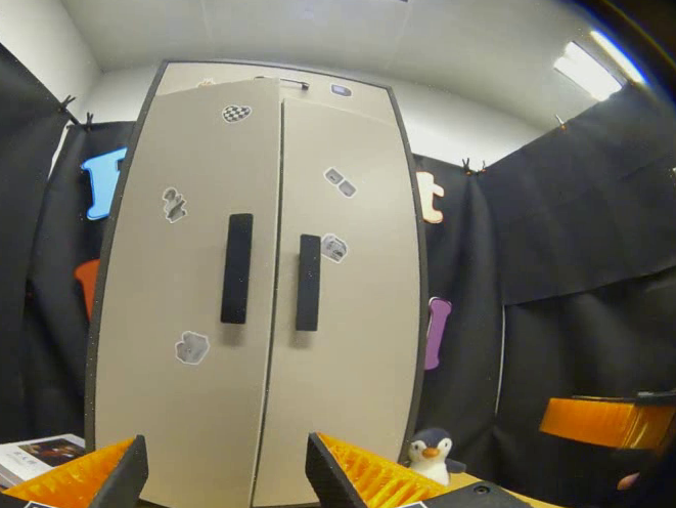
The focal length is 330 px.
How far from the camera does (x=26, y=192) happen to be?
75.6 centimetres

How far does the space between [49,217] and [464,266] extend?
162.4cm

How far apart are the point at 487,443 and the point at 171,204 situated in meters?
1.470

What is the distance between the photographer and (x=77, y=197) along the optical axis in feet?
3.194

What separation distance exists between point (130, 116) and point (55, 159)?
1048 mm

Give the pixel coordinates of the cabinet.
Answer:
[252, 300]

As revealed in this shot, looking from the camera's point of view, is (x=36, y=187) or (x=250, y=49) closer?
(x=36, y=187)

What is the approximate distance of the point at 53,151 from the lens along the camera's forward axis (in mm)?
912

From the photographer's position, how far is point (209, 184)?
1.351 ft

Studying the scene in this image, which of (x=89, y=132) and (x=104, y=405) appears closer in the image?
(x=104, y=405)

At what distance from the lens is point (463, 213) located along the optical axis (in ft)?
4.431

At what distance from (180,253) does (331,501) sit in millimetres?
365

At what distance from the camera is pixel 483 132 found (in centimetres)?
217.4

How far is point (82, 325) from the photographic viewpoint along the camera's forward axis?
86.1cm

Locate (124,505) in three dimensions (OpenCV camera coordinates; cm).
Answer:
(-7.1, 10.6, 6.8)

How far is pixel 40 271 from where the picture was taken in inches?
31.72

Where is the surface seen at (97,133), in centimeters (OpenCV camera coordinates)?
(-99.3, -66.7, 110.2)

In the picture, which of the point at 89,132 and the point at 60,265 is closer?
the point at 60,265
